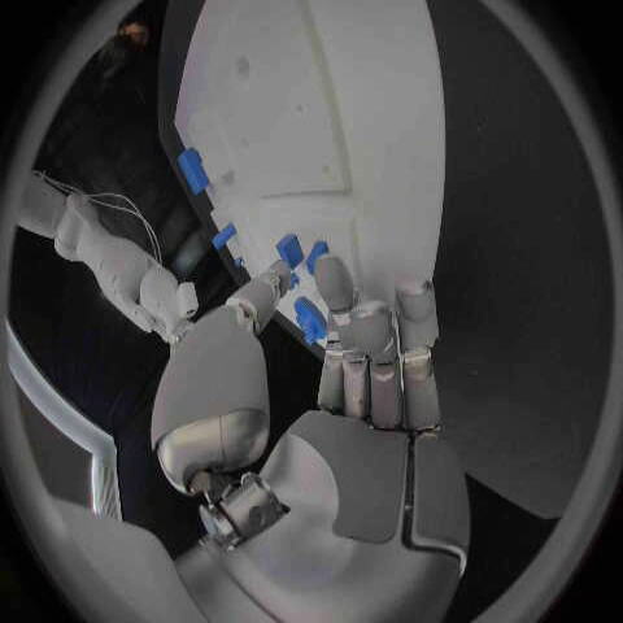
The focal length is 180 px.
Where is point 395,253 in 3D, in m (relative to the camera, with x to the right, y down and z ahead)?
(0.051, -0.030, 0.104)

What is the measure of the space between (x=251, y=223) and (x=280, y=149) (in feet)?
0.427

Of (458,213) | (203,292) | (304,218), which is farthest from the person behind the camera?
(203,292)

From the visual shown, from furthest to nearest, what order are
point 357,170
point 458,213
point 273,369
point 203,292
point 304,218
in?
1. point 203,292
2. point 273,369
3. point 304,218
4. point 357,170
5. point 458,213

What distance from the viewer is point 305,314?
243 millimetres

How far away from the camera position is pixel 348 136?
0.253 ft

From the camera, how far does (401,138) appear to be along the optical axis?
0.061m

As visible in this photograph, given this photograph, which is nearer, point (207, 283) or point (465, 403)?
point (465, 403)

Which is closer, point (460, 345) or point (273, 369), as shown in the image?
point (460, 345)

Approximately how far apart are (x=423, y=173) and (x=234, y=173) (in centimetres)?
19.5

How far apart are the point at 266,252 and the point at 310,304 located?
0.087 metres

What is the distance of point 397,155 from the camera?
0.068 meters

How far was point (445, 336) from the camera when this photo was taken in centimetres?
11.4

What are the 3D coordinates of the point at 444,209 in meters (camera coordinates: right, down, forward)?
(0.065, -0.041, 0.069)

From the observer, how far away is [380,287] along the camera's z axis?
129 mm

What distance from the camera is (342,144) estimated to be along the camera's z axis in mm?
80

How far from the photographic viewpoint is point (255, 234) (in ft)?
0.743

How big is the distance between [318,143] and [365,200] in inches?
1.52

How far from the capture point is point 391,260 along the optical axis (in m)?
0.109

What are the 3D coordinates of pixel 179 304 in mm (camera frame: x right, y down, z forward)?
(-250, -13, 270)

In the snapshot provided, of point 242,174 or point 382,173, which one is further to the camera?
point 242,174

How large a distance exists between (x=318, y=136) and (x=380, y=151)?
0.116 feet

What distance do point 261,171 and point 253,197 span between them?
0.047 metres
